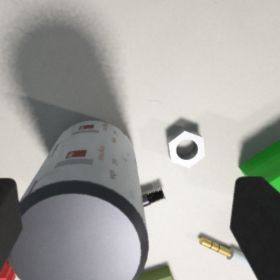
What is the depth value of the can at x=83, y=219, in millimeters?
That's 136 millimeters.
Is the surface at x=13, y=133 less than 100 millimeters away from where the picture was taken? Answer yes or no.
No
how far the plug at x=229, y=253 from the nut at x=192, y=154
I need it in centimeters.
9.7 centimeters or so.
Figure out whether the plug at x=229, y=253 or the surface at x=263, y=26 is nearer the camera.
The surface at x=263, y=26 is closer to the camera.
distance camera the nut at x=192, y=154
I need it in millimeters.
Looks like 254 millimeters.
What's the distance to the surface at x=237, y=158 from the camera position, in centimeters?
It's 26.5 centimeters away.
